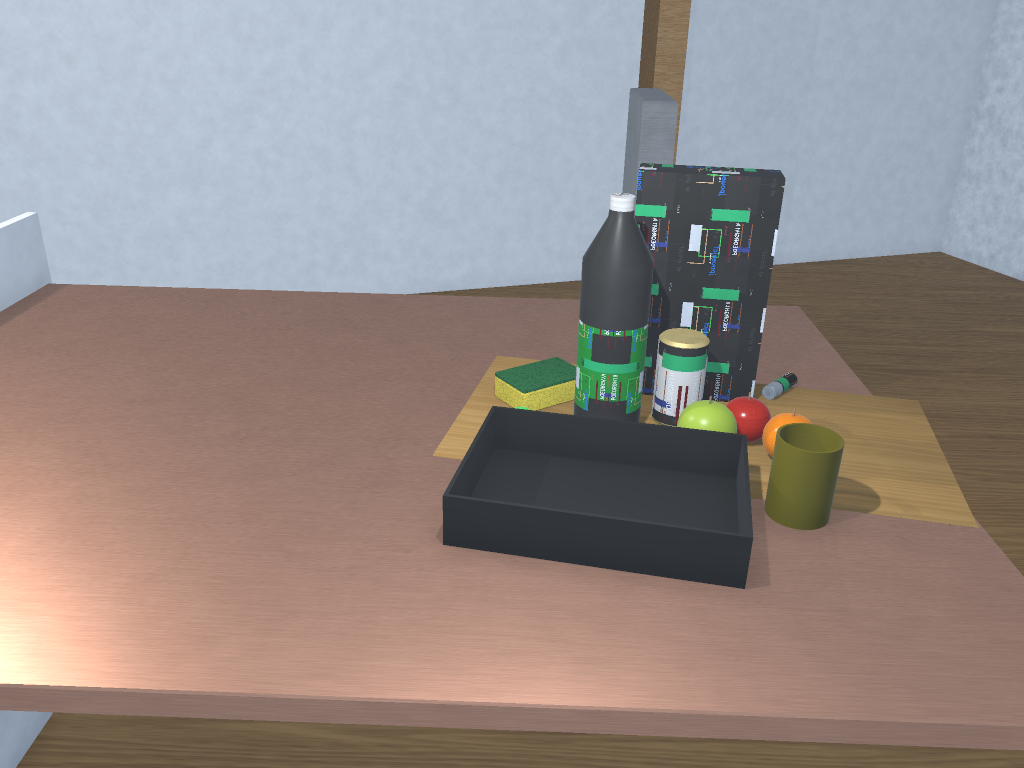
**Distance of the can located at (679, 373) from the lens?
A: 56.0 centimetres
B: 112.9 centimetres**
B

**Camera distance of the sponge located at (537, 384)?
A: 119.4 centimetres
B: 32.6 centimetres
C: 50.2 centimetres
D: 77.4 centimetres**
A

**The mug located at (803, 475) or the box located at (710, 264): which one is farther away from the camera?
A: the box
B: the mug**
A

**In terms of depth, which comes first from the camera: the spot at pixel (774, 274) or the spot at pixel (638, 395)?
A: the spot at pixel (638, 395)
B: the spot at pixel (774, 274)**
A

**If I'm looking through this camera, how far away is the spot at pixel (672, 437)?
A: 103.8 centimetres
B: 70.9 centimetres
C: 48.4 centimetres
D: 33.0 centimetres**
A

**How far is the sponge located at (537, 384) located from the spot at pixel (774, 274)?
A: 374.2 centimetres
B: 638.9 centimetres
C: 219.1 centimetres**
A

